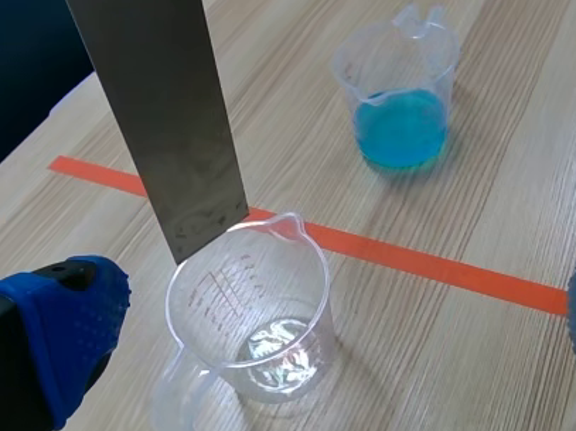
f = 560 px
If this photo were flipped left to right, which half would the blue-liquid cup appear in, right or left?
Left.

In a left-to-right scan of the image, is the blue-liquid cup met after or before the midpoint?
After.

Which thirds line would the strip have to cross the centre of the frame to reach: left or right?
Left.

Reading the picture downward from its upper edge, which comes last, the blue-liquid cup or the strip?
The strip.

